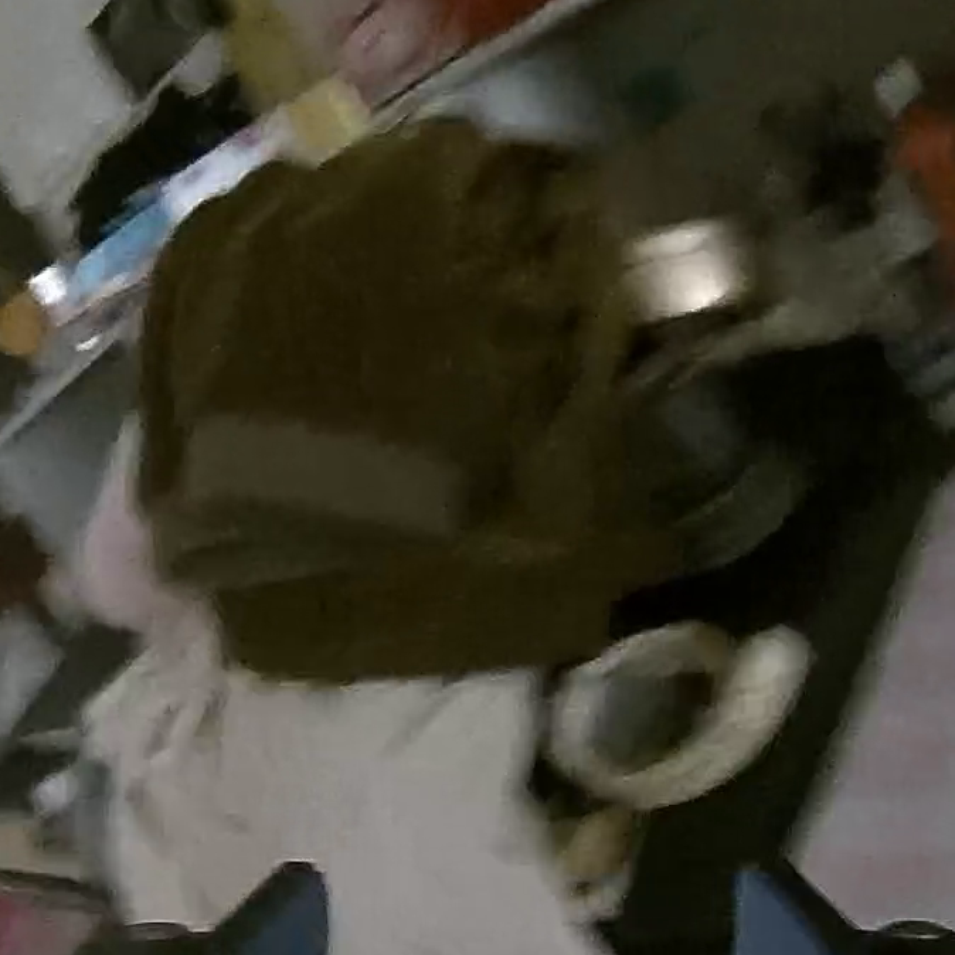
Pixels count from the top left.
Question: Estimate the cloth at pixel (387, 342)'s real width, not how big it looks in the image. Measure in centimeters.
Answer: 19.9 centimetres

